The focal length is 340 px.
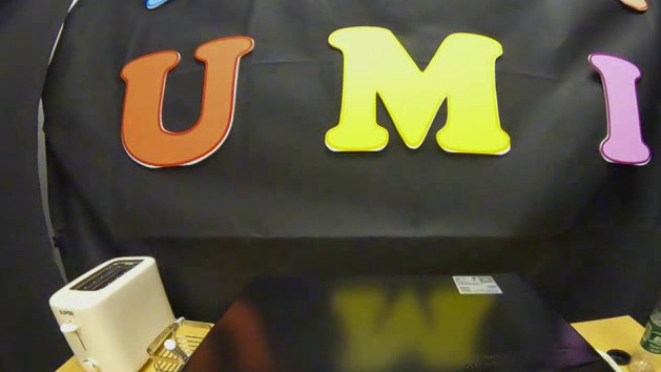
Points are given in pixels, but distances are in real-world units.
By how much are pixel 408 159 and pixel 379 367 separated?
0.41 m

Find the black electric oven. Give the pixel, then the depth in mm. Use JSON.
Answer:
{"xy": [386, 335], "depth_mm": 215}

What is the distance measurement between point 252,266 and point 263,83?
0.37 m

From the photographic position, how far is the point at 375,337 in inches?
8.39

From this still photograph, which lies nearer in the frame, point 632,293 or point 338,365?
point 338,365

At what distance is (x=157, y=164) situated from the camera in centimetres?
58.9

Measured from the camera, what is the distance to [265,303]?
0.29m

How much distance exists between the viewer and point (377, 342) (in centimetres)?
20.8

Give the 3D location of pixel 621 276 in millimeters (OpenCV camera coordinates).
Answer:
(608, 184, 484)

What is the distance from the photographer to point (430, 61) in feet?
1.81

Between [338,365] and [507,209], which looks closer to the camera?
[338,365]

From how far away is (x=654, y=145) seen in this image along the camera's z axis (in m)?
0.47

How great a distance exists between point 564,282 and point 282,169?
22.72 inches

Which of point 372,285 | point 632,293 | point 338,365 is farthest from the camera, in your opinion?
point 632,293

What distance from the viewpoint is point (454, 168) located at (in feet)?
1.73

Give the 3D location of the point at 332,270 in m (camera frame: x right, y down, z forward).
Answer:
(0.002, 0.159, 0.545)

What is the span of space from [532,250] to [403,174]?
28.0cm

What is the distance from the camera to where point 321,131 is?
557 millimetres

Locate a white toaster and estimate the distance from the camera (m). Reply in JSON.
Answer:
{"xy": [107, 315], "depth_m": 0.357}

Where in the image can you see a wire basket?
(176, 348)
